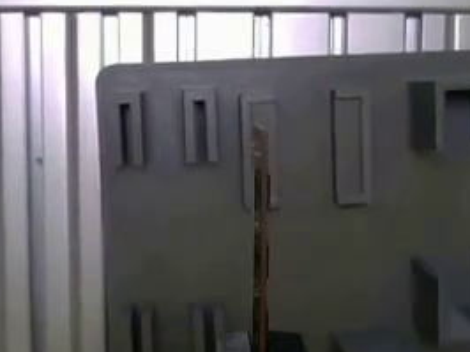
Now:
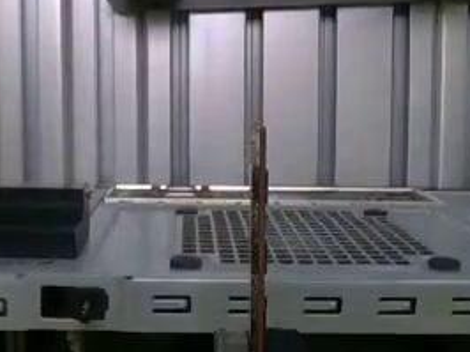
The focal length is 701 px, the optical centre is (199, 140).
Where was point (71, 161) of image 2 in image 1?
out of view
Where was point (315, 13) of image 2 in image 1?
out of view
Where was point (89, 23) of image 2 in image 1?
out of view
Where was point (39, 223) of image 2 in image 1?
out of view
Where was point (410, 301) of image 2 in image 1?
out of view
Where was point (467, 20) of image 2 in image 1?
out of view
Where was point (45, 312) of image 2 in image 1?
out of view
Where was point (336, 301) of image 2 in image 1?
out of view
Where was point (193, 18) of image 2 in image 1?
out of view
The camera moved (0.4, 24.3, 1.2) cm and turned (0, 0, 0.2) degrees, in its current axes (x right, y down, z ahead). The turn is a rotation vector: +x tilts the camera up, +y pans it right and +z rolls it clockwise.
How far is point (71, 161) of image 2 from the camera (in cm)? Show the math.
In image 1: out of view, so can't triangulate
Depth ≈ 37.1 cm
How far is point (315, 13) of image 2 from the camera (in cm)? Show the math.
In image 1: out of view, so can't triangulate
Depth ≈ 36.6 cm
